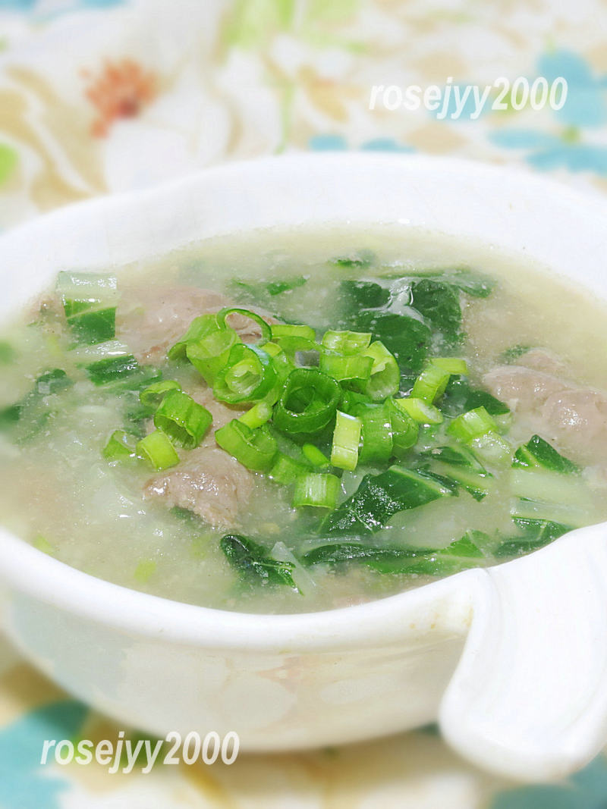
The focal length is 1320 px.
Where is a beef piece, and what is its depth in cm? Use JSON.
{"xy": [205, 486], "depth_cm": 26.8}
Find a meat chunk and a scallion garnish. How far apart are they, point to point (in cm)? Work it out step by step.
Meat chunk: at (171, 317), depth ≈ 32.0 cm
Scallion garnish: at (247, 445), depth ≈ 27.4 cm
Difference across the image ≈ 3.6 cm
Depth difference = 32.0 - 27.4 = 4.6 cm
Straight-line distance = √(difference across the image² + depth difference²) = √(3.6² + 4.6²) = 5.8 cm
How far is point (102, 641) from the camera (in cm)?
23.1
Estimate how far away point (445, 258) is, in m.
0.368
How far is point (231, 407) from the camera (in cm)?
28.7
